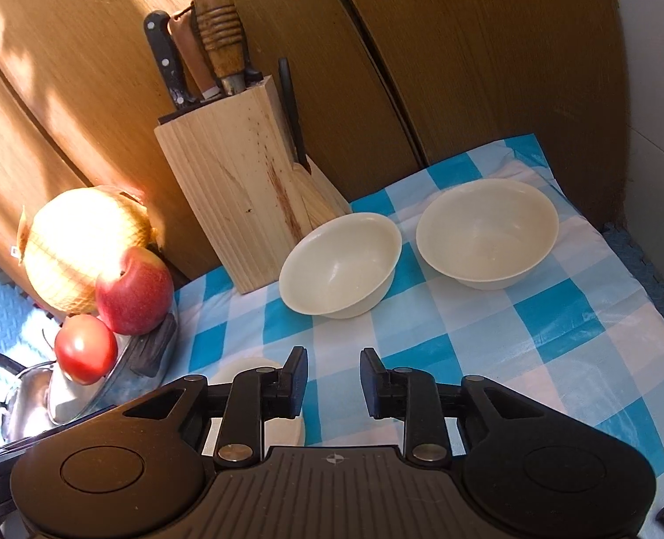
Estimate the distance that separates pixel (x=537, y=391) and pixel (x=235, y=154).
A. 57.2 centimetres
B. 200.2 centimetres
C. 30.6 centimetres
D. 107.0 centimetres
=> C.
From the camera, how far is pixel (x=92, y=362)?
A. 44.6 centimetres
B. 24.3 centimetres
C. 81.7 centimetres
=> B.
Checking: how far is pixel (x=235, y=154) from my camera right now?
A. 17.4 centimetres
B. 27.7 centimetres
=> B.
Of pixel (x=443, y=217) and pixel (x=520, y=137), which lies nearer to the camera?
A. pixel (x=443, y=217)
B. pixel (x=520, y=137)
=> A.
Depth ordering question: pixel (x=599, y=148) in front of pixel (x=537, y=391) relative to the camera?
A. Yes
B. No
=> B.
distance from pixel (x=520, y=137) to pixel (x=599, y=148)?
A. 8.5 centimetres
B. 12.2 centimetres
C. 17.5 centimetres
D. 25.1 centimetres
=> C.
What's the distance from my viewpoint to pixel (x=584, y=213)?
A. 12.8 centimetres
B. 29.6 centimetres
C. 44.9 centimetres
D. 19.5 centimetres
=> C.
